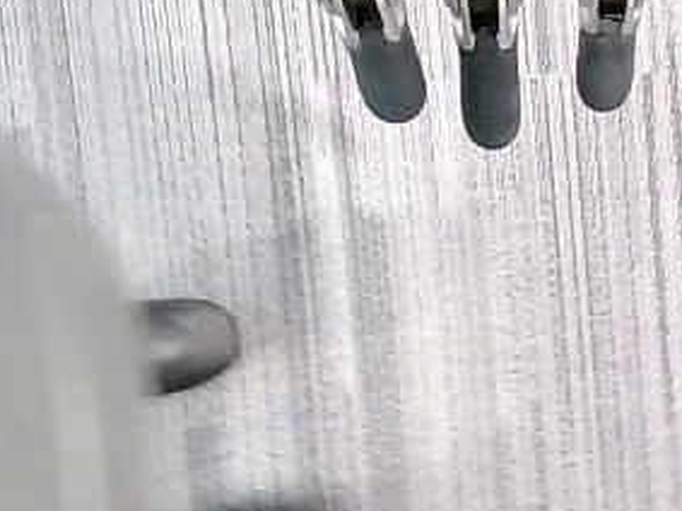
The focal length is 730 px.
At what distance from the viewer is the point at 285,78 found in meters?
0.580

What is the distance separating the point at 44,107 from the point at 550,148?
38.0 centimetres

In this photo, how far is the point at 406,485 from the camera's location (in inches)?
23.78

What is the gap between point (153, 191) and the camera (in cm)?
56.4

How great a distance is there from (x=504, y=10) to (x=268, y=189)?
16.87 inches

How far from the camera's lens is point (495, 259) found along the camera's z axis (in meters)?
0.609

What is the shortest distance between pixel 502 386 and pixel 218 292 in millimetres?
244

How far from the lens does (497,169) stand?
23.92 inches

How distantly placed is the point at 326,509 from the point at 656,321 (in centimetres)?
33.5

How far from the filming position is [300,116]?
58.3 centimetres

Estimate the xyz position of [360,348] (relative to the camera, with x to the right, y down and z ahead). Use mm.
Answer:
(17, 74, 595)

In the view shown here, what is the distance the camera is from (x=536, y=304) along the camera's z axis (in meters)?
0.616

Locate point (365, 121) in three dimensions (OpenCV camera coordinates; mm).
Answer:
(20, -107, 591)

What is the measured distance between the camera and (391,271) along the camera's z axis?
0.597 meters

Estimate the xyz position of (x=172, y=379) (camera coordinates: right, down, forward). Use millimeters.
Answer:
(-113, 87, 557)

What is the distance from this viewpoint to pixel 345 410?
594 millimetres

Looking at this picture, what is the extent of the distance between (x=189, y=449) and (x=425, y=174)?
0.272 meters
